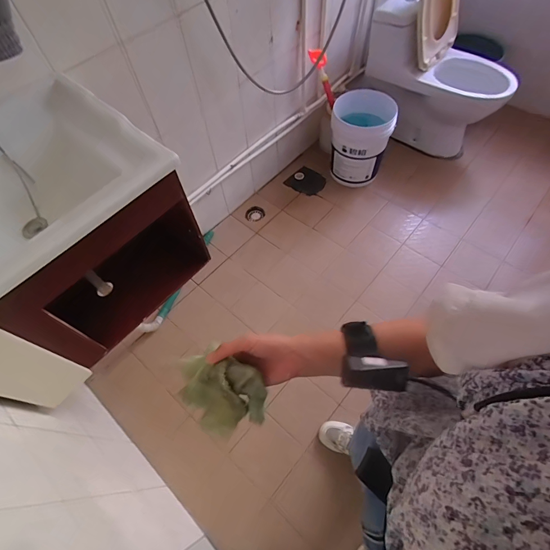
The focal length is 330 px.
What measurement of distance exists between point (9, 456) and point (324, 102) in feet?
6.013

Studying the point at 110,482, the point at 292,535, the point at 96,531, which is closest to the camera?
the point at 96,531

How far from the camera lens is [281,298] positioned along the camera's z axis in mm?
1531

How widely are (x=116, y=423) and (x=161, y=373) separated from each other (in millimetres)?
228

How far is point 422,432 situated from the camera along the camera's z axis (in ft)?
1.109

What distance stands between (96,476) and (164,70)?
121.3 centimetres

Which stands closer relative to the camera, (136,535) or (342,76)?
(136,535)

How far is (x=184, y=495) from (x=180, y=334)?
1.955 ft

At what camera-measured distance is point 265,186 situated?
1.849 metres

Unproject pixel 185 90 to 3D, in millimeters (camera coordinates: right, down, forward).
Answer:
(-322, -661, 1180)

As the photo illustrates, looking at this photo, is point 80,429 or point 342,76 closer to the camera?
point 80,429

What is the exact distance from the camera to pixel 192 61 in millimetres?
1119

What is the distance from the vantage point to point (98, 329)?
3.768ft

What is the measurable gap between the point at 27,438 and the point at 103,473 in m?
0.239

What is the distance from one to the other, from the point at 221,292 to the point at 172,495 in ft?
2.596

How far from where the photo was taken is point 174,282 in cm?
118.0

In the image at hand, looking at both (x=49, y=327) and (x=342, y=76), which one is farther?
(x=342, y=76)

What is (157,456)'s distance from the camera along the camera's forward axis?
1.150m

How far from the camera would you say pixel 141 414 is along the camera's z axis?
1.251 m

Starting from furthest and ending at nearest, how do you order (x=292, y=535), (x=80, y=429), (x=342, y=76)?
1. (x=342, y=76)
2. (x=292, y=535)
3. (x=80, y=429)

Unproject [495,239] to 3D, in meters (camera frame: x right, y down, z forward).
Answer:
(1.100, -0.178, 1.644)

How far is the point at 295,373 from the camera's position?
0.388 meters

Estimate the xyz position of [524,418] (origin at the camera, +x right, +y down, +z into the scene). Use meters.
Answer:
(0.132, 0.076, 0.173)
